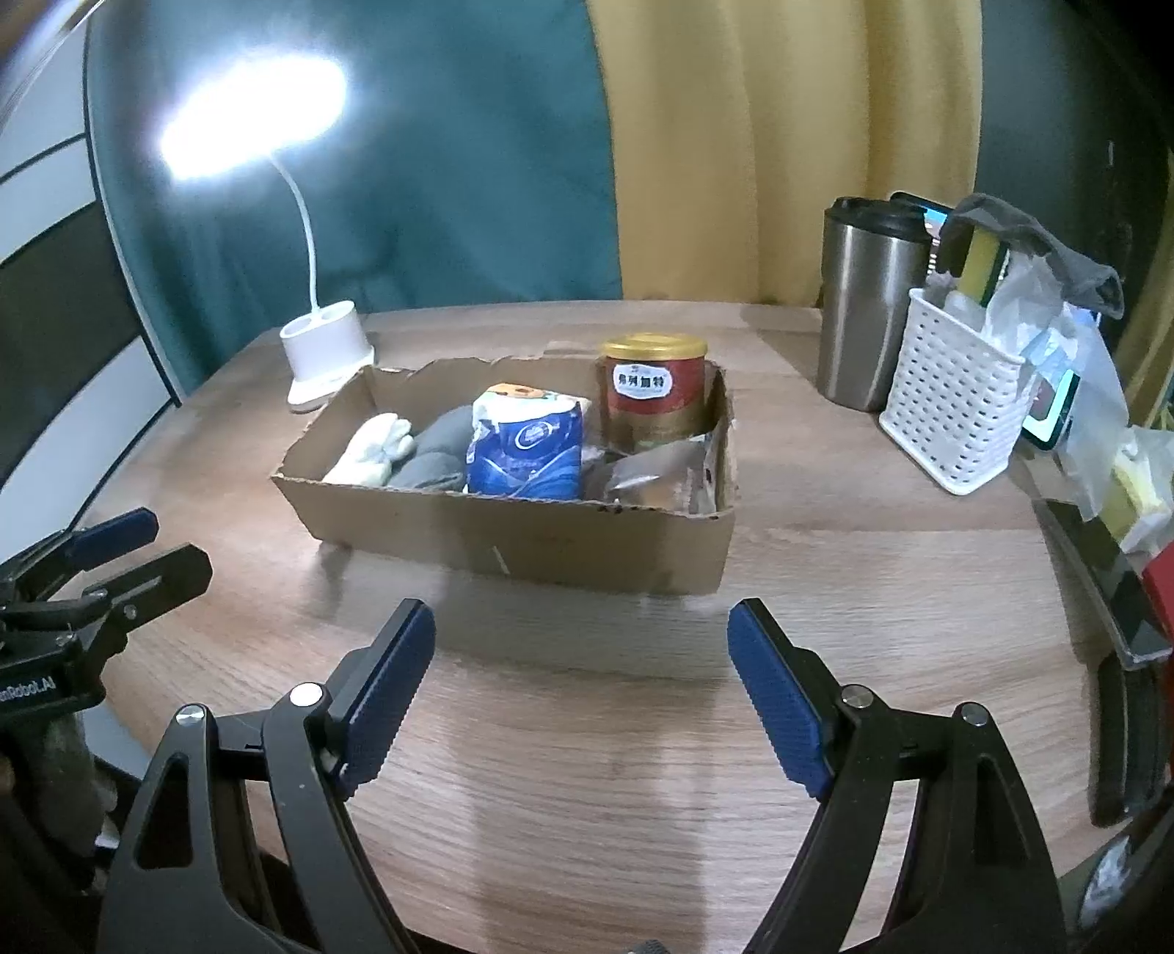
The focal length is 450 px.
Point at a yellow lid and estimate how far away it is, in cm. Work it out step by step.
Position in the image: (646, 346)
Opposite edges: (603, 346), (706, 346)
Span in the image = 706 − 603 = 103 px
Actual span ≈ 5.3 cm
Distance from the camera = focal length × actual span ÷ span in the image = 450 × 5.3 ÷ 103 = 23.2 cm
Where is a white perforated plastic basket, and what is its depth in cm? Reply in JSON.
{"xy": [960, 398], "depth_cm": 21.0}
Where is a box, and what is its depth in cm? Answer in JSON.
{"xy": [588, 544], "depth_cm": 19.9}
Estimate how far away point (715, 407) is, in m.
0.24
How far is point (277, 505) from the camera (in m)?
0.30
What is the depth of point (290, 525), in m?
0.28
